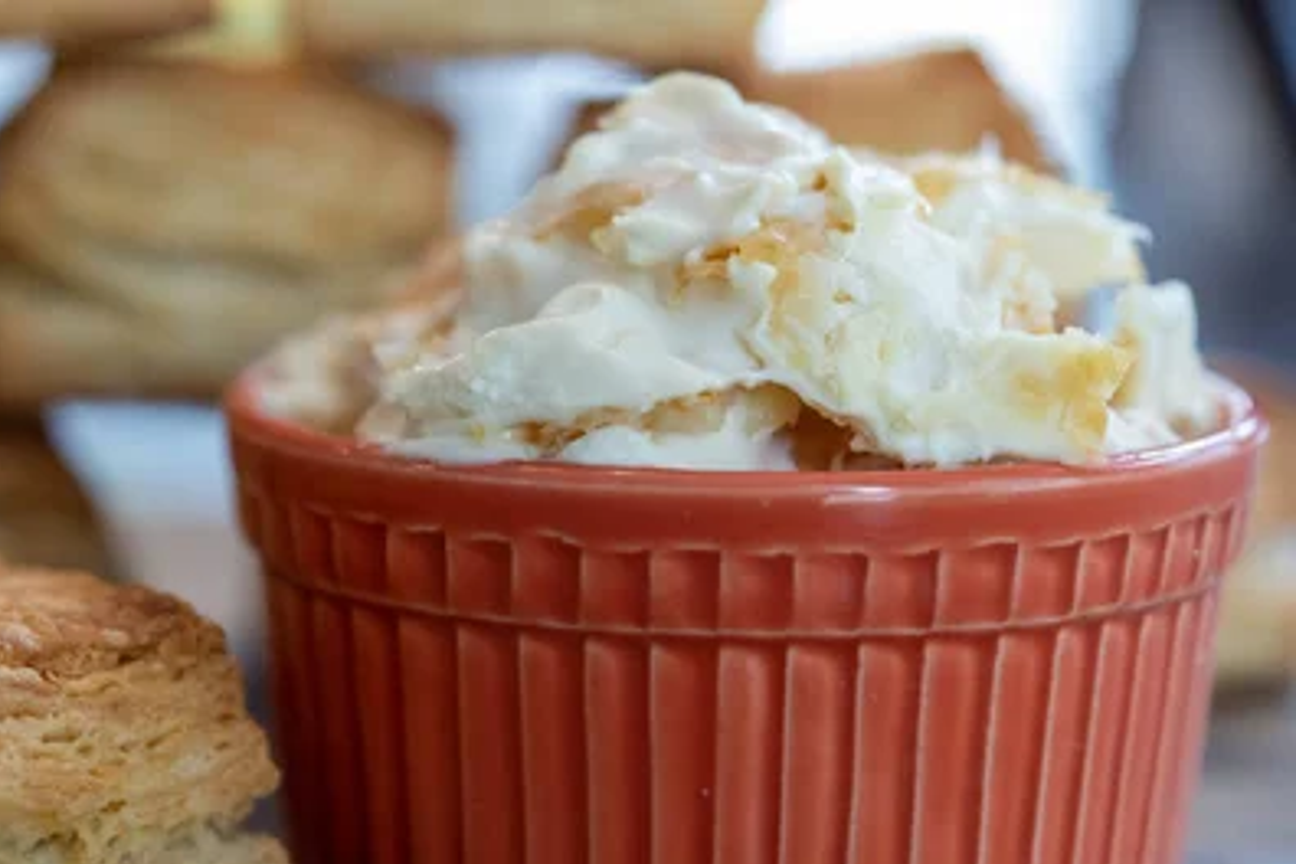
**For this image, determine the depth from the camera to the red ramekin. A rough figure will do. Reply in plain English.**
The camera is 12 inches from the red ramekin.

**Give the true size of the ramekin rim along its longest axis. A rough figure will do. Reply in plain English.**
Somewhere around 4 inches.

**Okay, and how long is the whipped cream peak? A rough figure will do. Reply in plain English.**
3 inches, roughly.

